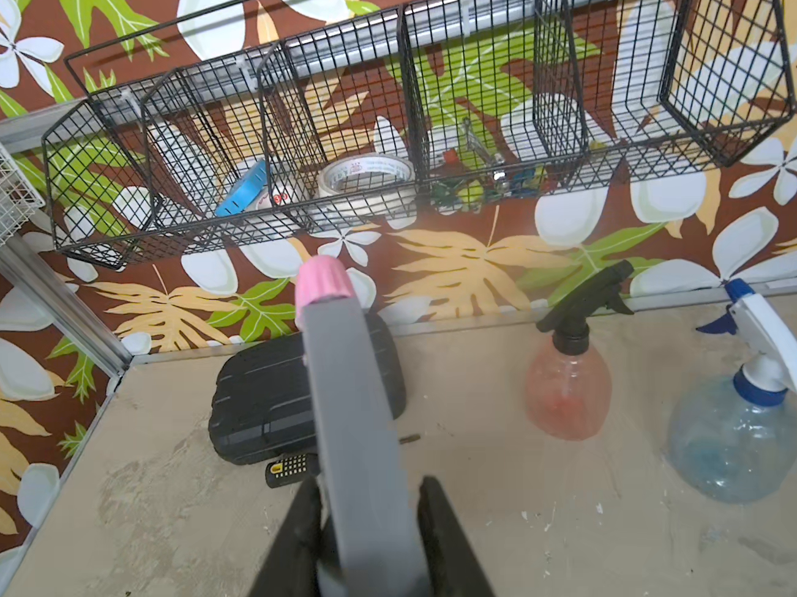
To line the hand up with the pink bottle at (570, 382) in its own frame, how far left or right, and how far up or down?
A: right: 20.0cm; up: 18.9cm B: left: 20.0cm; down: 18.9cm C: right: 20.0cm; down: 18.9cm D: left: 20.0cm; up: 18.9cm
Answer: C: right: 20.0cm; down: 18.9cm
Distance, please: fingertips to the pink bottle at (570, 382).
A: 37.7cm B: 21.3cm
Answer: A: 37.7cm
